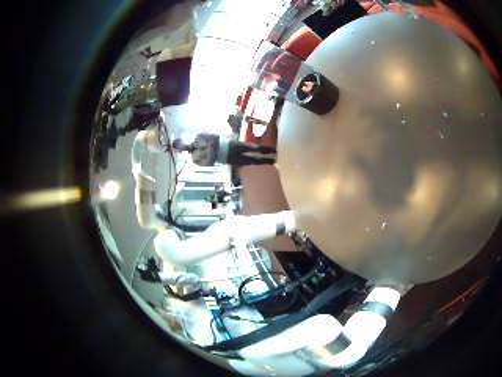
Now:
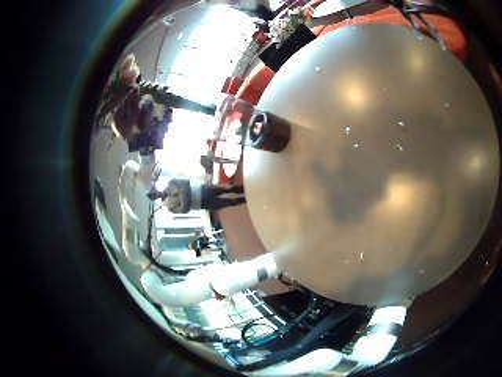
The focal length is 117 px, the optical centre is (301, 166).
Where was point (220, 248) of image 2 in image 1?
[235, 204]
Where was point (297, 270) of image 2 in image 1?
[316, 231]
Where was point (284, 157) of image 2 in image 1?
[326, 122]
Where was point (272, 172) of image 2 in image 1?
[311, 133]
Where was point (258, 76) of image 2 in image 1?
[299, 40]
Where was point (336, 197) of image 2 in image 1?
[373, 167]
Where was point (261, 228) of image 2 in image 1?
[288, 186]
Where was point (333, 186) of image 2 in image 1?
[373, 156]
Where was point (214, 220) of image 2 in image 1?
[234, 177]
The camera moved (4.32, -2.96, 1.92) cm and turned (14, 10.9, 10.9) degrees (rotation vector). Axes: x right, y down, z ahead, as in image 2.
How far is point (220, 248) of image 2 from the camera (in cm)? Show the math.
In image 1: (235, 204)
Lens distortion: too large to triangulate
Estimated depth ≈ 341.9 cm
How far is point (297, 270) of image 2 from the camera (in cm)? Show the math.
In image 1: (316, 231)
Lens distortion: too large to triangulate
Estimated depth ≈ 28.8 cm
